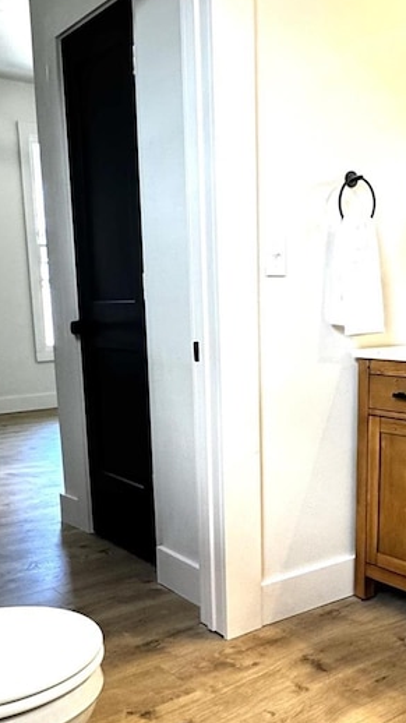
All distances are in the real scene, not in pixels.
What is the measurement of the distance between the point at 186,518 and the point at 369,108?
144cm

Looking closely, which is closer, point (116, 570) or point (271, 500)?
point (271, 500)

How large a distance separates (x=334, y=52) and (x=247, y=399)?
107 centimetres

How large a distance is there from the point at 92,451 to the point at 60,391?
1.08ft

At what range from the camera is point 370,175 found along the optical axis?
7.77ft

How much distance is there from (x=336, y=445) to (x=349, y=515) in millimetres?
258

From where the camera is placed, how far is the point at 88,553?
9.63 ft

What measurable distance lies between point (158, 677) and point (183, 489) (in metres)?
0.66

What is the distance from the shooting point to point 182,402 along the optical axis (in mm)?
2348

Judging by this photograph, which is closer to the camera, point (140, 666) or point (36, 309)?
point (140, 666)

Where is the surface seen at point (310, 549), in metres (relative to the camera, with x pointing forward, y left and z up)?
(2.29, -0.36, -0.63)

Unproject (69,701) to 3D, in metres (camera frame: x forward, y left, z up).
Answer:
(1.09, 0.21, -0.54)

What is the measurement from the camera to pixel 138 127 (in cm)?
250

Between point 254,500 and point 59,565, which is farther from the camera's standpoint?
point 59,565

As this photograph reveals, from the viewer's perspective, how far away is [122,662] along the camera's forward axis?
198 cm

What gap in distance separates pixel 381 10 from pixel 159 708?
2160mm

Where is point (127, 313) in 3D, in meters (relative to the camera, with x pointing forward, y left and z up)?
(2.77, 0.28, 0.16)

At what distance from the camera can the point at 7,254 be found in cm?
688

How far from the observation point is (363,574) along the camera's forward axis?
7.67ft

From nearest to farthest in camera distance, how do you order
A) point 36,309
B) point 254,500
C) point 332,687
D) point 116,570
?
point 332,687 → point 254,500 → point 116,570 → point 36,309

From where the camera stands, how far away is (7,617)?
1254 millimetres

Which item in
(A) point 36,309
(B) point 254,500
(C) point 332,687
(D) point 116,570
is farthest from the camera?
(A) point 36,309

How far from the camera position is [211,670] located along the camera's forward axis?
1.91 meters
